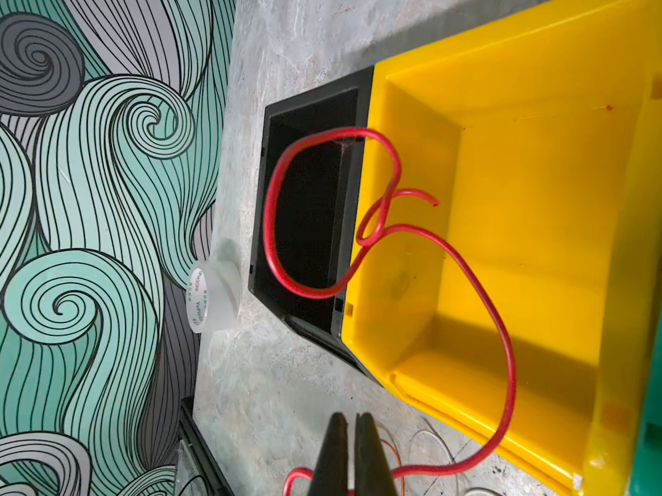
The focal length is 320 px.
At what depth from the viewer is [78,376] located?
53.7cm

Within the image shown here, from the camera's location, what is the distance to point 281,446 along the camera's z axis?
0.364 meters

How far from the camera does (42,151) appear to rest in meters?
0.469

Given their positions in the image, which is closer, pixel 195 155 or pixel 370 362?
pixel 370 362

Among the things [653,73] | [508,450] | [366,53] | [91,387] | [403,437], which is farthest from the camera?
[91,387]

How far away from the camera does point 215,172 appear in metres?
0.613

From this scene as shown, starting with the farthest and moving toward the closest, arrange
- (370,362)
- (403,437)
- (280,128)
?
1. (280,128)
2. (403,437)
3. (370,362)

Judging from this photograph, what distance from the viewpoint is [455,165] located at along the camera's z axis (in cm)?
20.8

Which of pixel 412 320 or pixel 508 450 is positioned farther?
pixel 412 320

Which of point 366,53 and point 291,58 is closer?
point 366,53

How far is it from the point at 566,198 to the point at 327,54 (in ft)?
0.880

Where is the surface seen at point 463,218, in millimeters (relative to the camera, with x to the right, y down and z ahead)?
(86, -18, 203)

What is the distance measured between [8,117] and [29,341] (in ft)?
0.961

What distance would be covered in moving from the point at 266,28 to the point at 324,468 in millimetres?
499

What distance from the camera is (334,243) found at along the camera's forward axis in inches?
11.99

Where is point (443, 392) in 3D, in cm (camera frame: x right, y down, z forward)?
(6.0, 7.2, 16.7)

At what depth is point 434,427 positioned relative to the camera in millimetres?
217

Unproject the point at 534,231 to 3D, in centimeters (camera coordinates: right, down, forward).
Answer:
(11.3, -0.9, 17.1)

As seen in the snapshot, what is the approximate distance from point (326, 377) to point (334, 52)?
0.993ft

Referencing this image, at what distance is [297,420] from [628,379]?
1.039 ft

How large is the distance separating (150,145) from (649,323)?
0.623 m

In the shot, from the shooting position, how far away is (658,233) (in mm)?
82

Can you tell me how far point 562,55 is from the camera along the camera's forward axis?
0.379 ft
